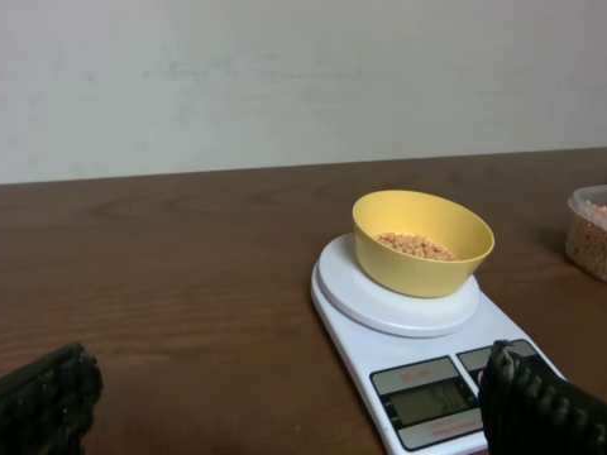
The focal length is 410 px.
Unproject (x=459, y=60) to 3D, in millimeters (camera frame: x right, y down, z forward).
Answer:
(253, -273, 671)

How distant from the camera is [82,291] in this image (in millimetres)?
359

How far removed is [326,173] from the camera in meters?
0.647

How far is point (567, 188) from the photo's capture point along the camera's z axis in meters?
0.682

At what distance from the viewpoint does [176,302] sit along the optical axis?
35.9 cm

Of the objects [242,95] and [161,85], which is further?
[242,95]

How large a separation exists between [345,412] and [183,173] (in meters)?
0.432

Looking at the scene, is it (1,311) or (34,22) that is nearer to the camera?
(1,311)

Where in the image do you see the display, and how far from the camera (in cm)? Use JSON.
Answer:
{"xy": [430, 398], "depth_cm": 27.6}

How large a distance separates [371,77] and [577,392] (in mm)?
619

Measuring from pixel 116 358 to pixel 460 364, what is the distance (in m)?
0.253

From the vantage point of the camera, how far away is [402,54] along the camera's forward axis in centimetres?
63.2

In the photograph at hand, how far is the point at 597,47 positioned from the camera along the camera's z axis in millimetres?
761

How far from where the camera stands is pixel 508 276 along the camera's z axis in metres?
0.445

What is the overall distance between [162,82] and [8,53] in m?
0.171

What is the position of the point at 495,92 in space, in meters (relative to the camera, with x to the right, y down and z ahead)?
(0.338, -0.238, 0.730)

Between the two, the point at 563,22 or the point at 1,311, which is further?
the point at 563,22

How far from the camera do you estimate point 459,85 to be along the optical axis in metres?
0.695
